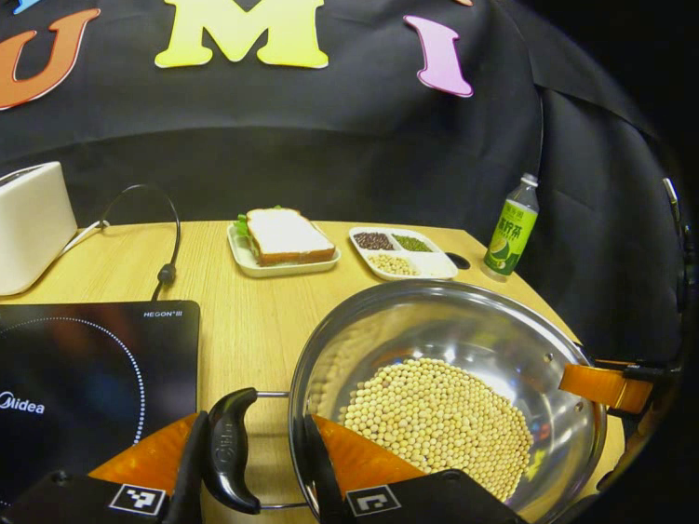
Q1. What's the distance to the wooden table located at (x=248, y=324) from the camera position? (Unit: centimetres) A rough figure will do. Tell me briefly.
A1. Estimated at 27 cm.

Q2. Which is the closer of the two, the spot at (x=496, y=167) or the tray located at (x=282, y=270)? Tell me briefly.
A2. the tray located at (x=282, y=270)

Q3. What is the distance between the camera and the induction cooktop located at (x=62, y=389)? (Unit: centimetres) A rough figure will do. Tell me briefly.
A3. It's about 10 cm away.

